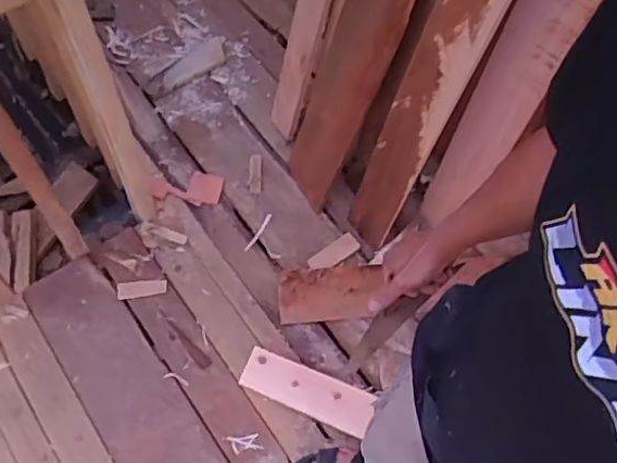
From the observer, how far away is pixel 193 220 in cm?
153.8

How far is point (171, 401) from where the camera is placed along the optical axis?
1.33 meters

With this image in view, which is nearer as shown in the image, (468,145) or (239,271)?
(468,145)

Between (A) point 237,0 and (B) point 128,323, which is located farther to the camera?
(A) point 237,0

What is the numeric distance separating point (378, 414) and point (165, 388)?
0.62m

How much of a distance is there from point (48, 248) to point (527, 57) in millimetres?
1379

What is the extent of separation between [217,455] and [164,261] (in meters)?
0.47

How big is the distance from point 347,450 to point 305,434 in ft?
0.33

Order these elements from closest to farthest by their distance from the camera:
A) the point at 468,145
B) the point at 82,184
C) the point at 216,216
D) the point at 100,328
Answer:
the point at 468,145
the point at 100,328
the point at 216,216
the point at 82,184

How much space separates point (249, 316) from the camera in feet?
4.67

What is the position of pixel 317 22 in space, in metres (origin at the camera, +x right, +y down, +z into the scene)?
(0.021, -0.471, 1.378)

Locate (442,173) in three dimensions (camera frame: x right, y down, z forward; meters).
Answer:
(0.298, -0.129, 1.369)

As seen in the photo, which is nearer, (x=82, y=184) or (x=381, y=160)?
(x=381, y=160)

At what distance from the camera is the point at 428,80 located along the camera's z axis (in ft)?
3.75

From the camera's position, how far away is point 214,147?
5.365 feet

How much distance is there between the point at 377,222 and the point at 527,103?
452 millimetres

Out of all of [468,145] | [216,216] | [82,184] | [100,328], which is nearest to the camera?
[468,145]

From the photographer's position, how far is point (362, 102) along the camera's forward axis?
1.27 metres

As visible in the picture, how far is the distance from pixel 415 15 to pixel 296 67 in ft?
1.55

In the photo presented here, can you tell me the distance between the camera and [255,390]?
1.35 m

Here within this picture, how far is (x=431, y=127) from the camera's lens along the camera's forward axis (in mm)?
1155

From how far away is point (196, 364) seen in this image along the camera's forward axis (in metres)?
1.36

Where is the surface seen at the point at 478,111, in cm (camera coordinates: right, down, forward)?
(32.1, -22.7, 116.6)
